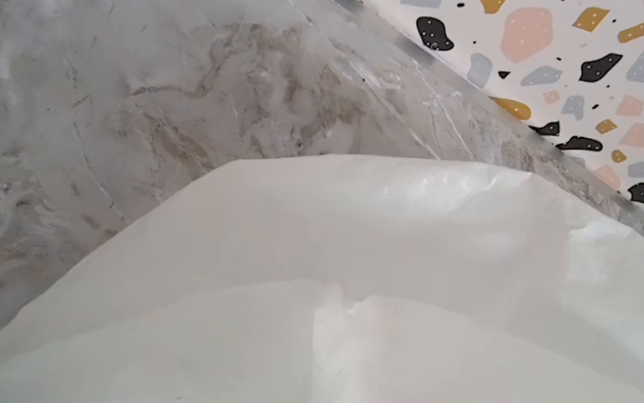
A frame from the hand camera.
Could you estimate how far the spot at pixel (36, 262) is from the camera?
29.0 cm

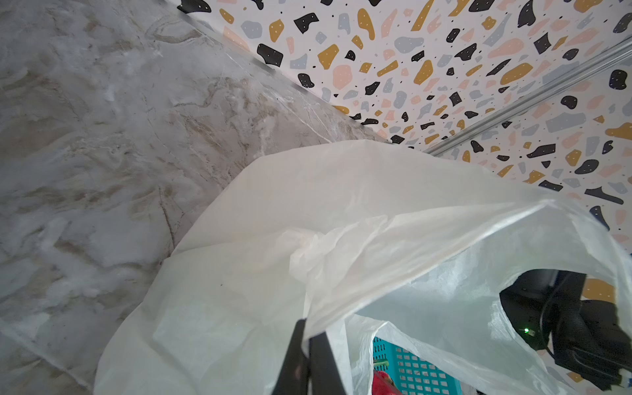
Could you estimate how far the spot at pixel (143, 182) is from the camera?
26.6 cm

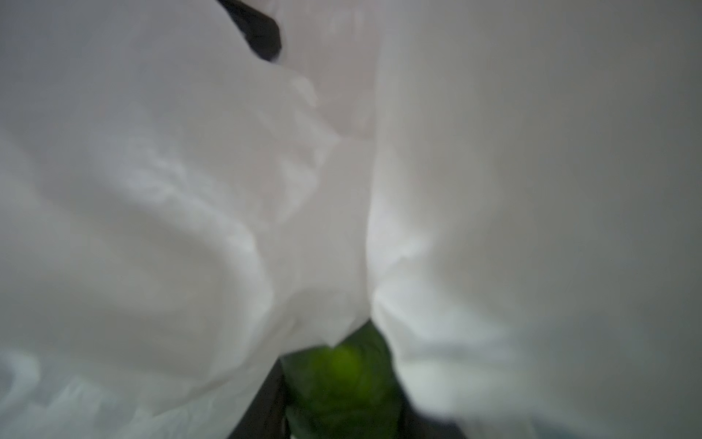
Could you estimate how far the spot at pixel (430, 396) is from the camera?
6.8 cm

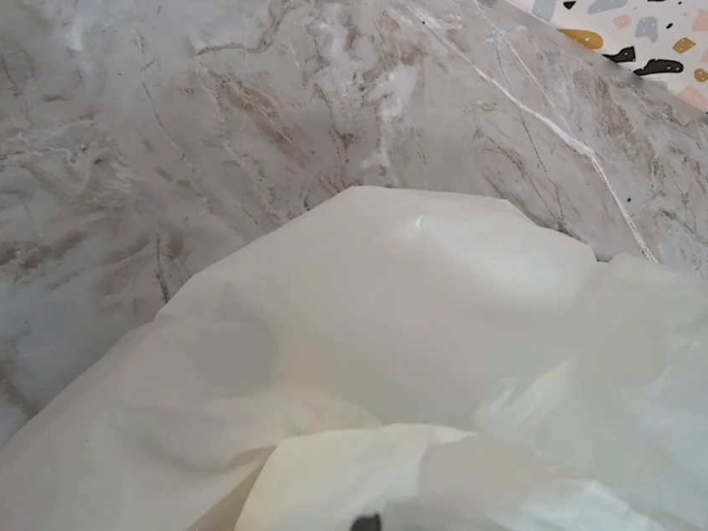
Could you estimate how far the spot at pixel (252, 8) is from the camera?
39.5 cm

